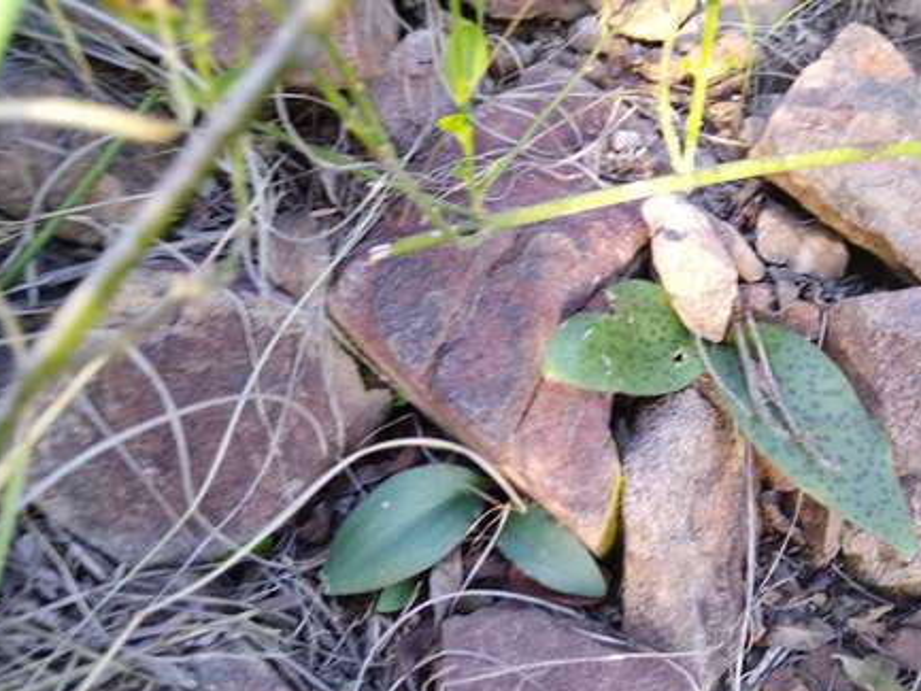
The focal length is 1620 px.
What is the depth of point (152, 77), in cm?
43.8
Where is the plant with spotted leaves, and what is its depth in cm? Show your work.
Position in the image: (751, 396)
Edge pixels: (577, 315), (905, 498)
Apparent span = sqrt((905 - 577)^2 + (498 - 315)^2) = 376 px
True span: about 9.8 cm
Distance = focal length * true span / apparent span = 1620 * 9.8 / 376 = 42.2 cm
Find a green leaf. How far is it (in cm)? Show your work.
Position in the image: (826, 436)
Edge pixels: (730, 347), (915, 547)
Apparent span = sqrt((915 - 730)^2 + (547 - 347)^2) = 272 px
True span: about 7.1 cm
Distance = focal length * true span / apparent span = 1620 * 7.1 / 272 = 42.3 cm
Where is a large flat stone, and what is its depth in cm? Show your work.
Position in the image: (505, 315)
Edge pixels: (496, 98), (526, 490)
Apparent span = sqrt((526 - 496)^2 + (490 - 98)^2) = 393 px
True span: about 10.4 cm
Distance = focal length * true span / apparent span = 1620 * 10.4 / 393 = 42.9 cm
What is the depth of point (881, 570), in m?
0.430
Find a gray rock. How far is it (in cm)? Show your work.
Position in the image: (683, 530)
Edge pixels: (681, 394), (702, 681)
Apparent span = sqrt((702 - 681)^2 + (681 - 394)^2) = 288 px
True span: about 7.5 cm
Distance = focal length * true span / apparent span = 1620 * 7.5 / 288 = 42.2 cm
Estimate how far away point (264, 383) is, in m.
0.428
